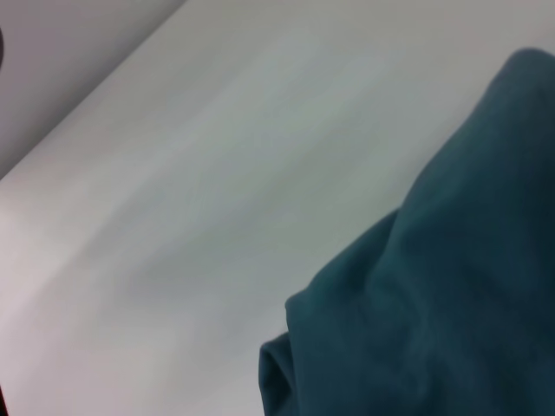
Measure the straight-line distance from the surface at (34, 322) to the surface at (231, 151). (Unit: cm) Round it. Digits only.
22
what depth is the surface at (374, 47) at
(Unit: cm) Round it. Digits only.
42
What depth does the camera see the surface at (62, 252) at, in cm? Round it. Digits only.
48
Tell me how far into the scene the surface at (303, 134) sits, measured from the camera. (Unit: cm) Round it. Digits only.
40
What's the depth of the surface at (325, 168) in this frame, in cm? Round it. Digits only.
37
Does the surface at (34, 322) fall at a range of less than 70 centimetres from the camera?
yes
